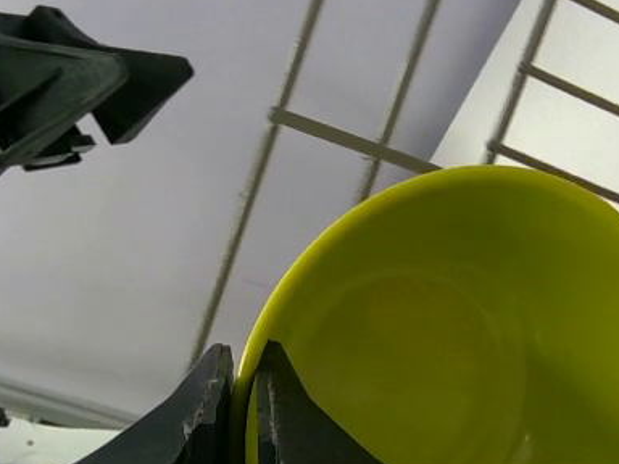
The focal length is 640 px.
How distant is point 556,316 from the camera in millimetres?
174

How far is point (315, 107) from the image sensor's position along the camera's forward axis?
71.6cm

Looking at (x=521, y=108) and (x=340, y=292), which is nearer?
(x=340, y=292)

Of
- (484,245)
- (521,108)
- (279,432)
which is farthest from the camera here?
(521,108)

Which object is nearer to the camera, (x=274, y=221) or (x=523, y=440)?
(x=523, y=440)

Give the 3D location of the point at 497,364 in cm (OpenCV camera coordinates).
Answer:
(5.4, 3.8, 18.4)

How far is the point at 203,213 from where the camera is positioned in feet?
2.548

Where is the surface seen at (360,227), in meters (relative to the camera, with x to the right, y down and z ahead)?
(0.011, -0.001, 0.141)

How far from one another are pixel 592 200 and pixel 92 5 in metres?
0.621

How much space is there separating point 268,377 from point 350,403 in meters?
0.065

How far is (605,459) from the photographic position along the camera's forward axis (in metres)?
0.165

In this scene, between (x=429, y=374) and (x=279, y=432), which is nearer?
(x=279, y=432)

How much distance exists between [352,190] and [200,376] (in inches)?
26.07

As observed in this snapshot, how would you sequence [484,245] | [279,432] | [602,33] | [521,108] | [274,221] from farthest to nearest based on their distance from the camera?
[274,221] → [521,108] → [602,33] → [484,245] → [279,432]

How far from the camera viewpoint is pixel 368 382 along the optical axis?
0.176m

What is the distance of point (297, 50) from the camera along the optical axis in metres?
0.209

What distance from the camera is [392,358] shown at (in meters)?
0.178

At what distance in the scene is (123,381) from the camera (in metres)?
0.908

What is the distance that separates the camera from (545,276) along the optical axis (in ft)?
0.556

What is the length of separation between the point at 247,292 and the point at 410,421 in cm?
66.8

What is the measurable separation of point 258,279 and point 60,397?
14.48 inches

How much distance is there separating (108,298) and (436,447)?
722mm

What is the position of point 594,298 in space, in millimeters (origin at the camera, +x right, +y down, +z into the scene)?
(72, 17, 165)
